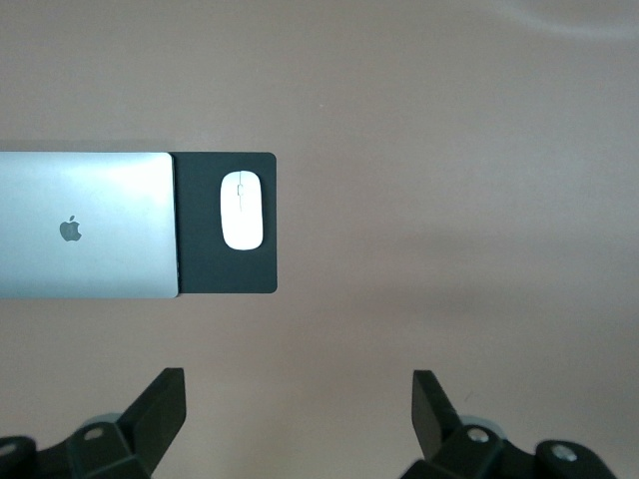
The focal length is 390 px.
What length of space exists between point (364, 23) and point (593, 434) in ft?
2.431

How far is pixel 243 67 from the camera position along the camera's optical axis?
0.543 m

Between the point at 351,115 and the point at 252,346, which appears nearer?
the point at 351,115

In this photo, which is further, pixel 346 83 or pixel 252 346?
pixel 252 346

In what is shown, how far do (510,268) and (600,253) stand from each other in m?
0.143

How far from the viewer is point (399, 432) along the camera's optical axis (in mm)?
622

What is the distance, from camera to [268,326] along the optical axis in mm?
592

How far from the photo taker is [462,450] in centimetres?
9.9

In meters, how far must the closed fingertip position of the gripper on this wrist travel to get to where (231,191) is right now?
0.430

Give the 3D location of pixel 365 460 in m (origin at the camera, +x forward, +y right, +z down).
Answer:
(0.627, 0.070, 0.354)

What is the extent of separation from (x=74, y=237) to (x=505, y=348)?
0.676 m

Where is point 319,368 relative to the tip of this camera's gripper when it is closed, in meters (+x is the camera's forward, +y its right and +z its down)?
(0.439, 0.005, 0.133)

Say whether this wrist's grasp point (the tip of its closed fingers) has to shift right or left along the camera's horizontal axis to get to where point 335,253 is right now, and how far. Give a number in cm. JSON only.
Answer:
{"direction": "right", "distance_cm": 3.0}

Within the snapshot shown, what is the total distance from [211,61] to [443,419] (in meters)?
0.560

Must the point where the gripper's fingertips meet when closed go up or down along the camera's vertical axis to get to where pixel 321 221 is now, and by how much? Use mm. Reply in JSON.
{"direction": "up", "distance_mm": 96}

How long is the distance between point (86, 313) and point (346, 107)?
496mm

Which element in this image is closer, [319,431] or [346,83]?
[346,83]

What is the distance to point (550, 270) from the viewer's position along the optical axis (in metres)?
0.596

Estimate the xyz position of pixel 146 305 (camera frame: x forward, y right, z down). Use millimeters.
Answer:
(582, -266, 94)

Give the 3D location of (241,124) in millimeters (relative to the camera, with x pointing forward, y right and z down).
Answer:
(553, -117, -171)

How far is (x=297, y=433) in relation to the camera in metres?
0.617

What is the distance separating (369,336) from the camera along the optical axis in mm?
600

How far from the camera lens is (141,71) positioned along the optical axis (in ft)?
1.770

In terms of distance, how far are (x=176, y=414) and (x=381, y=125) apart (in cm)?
49.8

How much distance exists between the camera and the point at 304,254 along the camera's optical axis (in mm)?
580
